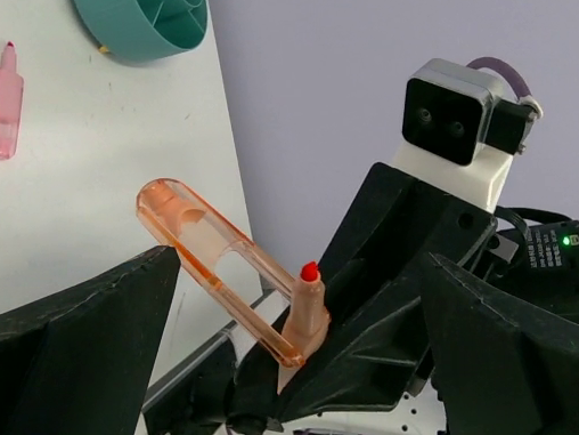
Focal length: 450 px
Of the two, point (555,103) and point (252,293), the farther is point (252,293).
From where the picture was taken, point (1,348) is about 0.071 meters away.
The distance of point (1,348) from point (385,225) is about 0.170 meters.
